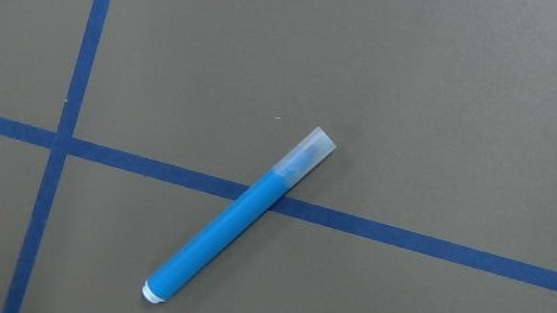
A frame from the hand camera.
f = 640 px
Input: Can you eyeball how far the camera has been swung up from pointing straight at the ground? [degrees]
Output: 9°.
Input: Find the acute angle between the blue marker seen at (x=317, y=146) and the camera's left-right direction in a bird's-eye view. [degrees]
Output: 42°.
